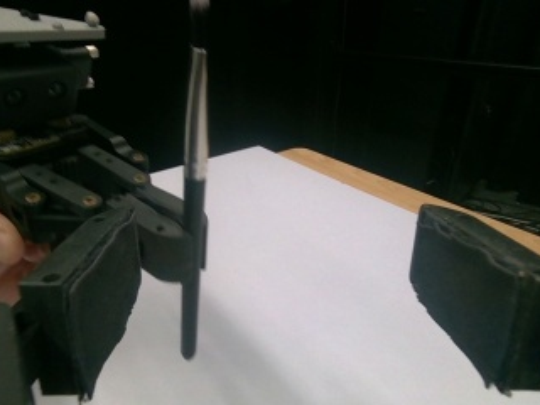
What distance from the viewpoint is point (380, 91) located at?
140.9cm

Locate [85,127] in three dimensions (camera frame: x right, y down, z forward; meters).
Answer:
(-0.098, -0.040, 0.186)

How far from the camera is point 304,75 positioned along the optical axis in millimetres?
1528

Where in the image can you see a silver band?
(199,134)

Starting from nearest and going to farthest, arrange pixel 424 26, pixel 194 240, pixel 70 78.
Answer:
pixel 194 240 → pixel 70 78 → pixel 424 26

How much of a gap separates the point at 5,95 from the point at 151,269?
9.8 cm

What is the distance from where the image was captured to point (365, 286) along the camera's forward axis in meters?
0.34

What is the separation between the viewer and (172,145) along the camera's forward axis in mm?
1288

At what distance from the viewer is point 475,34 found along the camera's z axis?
1.42 metres

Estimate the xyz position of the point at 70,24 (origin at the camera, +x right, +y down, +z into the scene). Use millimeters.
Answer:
(-89, -79, 156)

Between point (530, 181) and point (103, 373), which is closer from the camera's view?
point (103, 373)

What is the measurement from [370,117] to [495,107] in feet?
1.58

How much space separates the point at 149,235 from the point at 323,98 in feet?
4.77

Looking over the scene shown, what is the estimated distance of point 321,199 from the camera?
483 mm

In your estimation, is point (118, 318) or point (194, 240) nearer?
point (118, 318)

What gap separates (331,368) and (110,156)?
7.89 inches

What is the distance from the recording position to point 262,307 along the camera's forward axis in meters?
0.31

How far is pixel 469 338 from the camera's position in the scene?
0.255 ft
